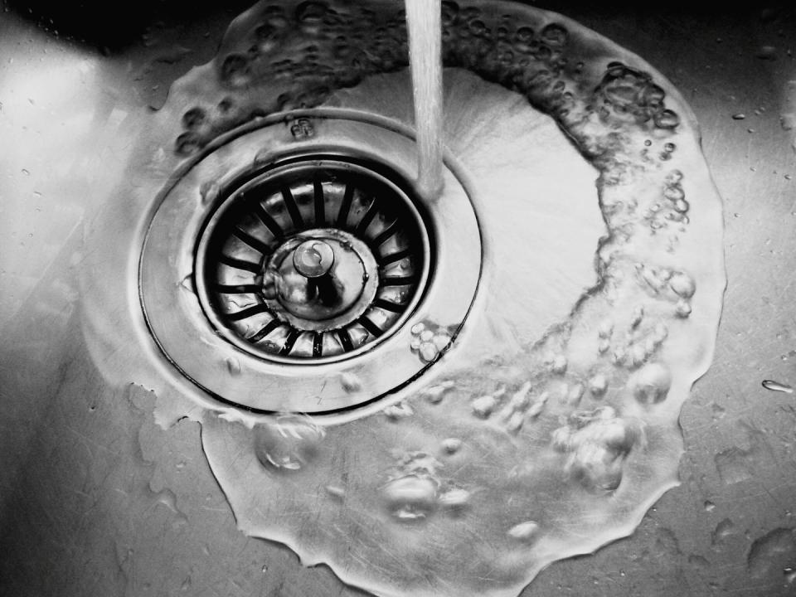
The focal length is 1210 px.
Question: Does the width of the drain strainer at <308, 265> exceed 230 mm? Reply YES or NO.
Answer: NO

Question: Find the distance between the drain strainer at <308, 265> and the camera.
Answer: It's 387 mm away.

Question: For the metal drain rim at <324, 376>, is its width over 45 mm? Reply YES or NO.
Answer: YES

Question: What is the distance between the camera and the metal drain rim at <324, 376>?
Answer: Its depth is about 371 mm.

